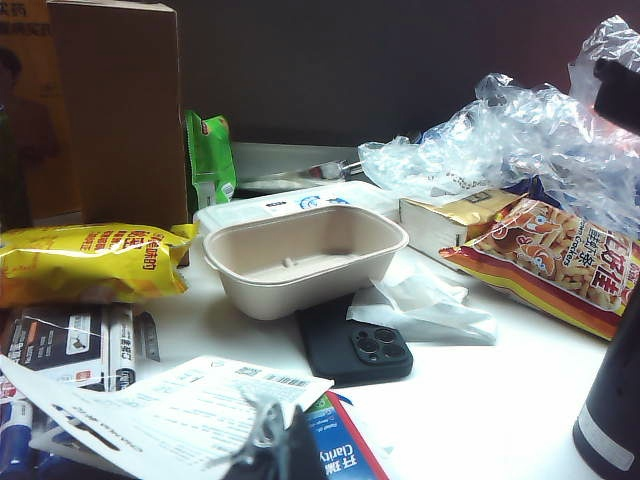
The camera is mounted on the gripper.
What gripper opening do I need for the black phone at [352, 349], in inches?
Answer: Looks like 3.1 in.
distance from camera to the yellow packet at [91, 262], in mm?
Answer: 330 mm or so.
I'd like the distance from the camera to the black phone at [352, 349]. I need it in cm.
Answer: 35.5 cm from the camera.
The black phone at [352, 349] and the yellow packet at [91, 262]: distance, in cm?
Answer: Estimated: 20.4 cm.
